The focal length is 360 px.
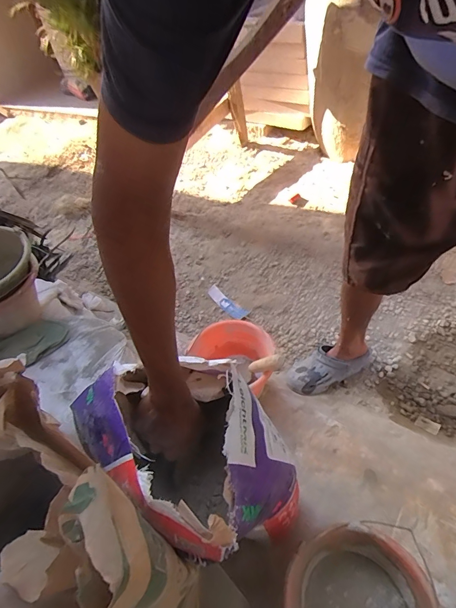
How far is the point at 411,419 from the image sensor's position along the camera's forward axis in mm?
1028

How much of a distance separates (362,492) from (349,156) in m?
1.779

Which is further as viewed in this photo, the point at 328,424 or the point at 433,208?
the point at 328,424

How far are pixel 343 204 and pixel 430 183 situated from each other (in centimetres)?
136.4

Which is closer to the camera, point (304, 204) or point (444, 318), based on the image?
point (444, 318)

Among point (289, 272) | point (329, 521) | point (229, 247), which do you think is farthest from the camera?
point (229, 247)

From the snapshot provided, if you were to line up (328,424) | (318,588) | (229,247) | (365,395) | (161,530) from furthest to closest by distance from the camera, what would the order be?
(229,247) → (365,395) → (328,424) → (318,588) → (161,530)

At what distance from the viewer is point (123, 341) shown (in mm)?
945

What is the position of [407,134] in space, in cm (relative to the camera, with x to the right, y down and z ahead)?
(25.4, -24.1, 51.4)

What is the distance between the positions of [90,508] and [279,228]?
5.296 feet

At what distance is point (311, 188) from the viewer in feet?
6.546

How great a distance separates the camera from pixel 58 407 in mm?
801

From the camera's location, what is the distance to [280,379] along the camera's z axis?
1.137 metres

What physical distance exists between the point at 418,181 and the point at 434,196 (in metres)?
0.032

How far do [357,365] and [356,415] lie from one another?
162 mm

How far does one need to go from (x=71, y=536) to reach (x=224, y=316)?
3.813 ft

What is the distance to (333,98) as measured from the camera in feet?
6.145

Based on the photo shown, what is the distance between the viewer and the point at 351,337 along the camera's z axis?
103.9 cm

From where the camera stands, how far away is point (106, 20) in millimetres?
236

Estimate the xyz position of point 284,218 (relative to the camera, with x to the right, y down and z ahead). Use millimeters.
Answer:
(284, -429, 1823)

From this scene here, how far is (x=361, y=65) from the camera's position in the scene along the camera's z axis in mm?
1691

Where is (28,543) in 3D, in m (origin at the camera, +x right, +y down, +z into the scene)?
(-0.196, 0.235, 0.355)

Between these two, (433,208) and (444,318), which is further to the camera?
(444,318)
